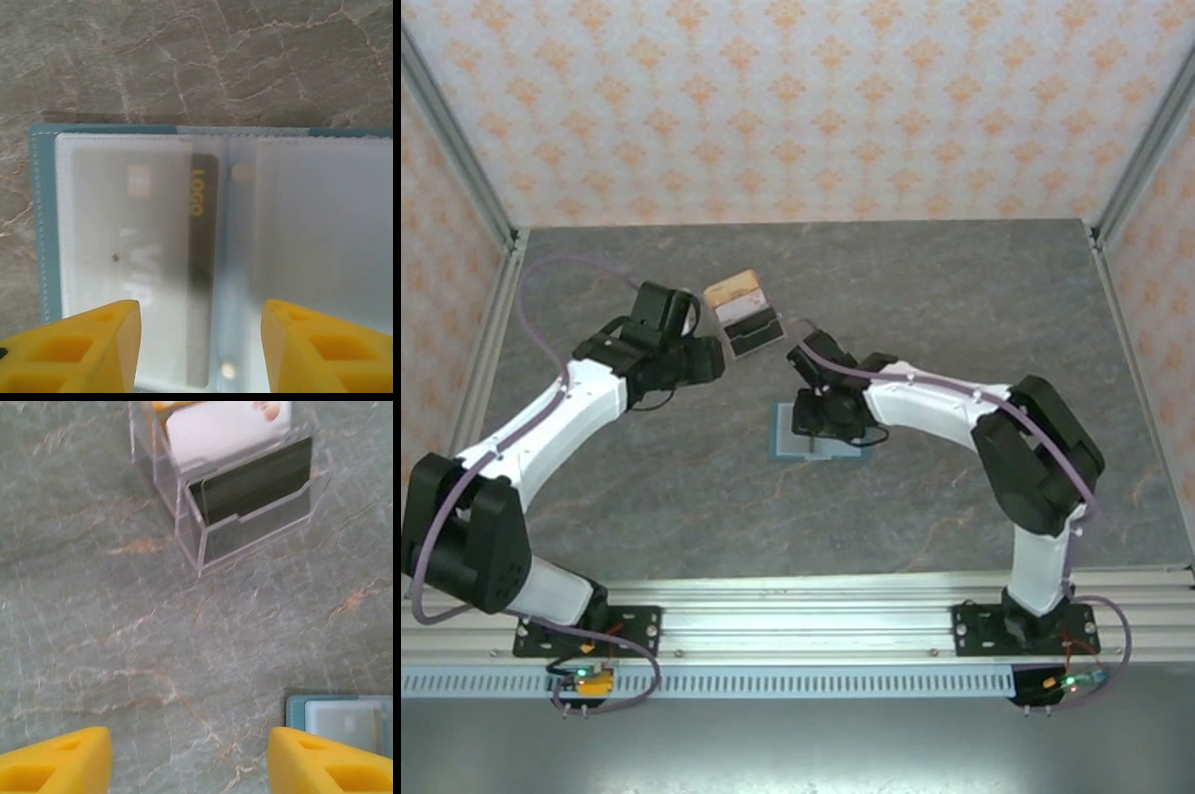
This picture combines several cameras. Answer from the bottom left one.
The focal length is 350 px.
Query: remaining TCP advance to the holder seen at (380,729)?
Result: The holder seen at (380,729) is 119 mm ahead.
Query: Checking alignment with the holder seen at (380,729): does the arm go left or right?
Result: The answer is right.
